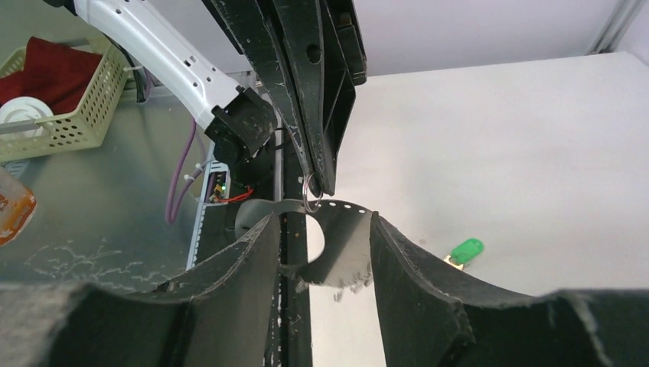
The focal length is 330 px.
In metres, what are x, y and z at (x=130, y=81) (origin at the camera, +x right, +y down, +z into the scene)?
(-0.442, -0.230, 0.736)

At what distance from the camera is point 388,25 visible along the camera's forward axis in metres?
0.680

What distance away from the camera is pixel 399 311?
89mm

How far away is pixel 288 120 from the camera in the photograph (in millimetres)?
185

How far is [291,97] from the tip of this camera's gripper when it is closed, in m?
0.073

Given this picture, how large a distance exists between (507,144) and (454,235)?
21.1 centimetres

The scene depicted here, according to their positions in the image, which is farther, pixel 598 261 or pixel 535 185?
pixel 535 185

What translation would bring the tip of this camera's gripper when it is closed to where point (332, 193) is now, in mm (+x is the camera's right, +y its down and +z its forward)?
(5, -11, 49)

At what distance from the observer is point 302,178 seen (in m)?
0.547

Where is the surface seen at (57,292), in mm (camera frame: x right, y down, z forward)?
(-27, 11, 32)

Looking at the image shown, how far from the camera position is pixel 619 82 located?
0.634 m

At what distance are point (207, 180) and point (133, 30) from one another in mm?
239

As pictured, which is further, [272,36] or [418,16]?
[418,16]

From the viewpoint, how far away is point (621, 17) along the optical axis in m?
0.689

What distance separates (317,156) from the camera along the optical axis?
0.189 metres

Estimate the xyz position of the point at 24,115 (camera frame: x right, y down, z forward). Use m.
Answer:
(-0.535, -0.121, 0.578)

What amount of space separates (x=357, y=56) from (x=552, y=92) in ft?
1.956

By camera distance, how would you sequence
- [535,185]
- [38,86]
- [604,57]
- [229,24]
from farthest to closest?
[604,57] → [38,86] → [535,185] → [229,24]

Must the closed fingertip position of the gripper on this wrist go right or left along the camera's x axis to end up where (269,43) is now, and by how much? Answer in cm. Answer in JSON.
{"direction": "left", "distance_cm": 2.8}

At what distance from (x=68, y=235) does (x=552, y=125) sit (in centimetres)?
80.8

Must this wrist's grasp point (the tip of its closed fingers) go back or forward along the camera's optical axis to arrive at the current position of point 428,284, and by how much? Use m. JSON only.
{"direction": "back", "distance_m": 0.076}

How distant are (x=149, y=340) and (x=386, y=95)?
2.150 ft

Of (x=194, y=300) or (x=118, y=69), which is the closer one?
(x=194, y=300)

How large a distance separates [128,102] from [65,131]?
0.510ft

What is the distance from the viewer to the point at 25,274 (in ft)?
1.480

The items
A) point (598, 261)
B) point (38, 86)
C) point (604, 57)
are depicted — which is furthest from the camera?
point (604, 57)

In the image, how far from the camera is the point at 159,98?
69.0 cm
